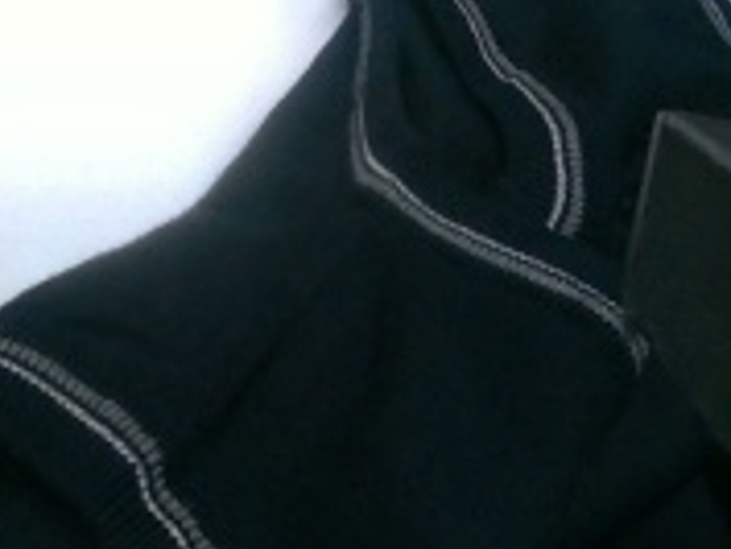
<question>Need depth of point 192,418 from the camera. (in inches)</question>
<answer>8.5 in.</answer>
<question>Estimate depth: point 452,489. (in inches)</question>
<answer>9.3 in.</answer>
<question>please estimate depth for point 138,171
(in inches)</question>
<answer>11.4 in.</answer>
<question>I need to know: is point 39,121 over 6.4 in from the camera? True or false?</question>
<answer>True.</answer>
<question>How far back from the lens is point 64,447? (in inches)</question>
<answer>7.6 in.</answer>
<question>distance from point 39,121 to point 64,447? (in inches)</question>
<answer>5.5 in.</answer>
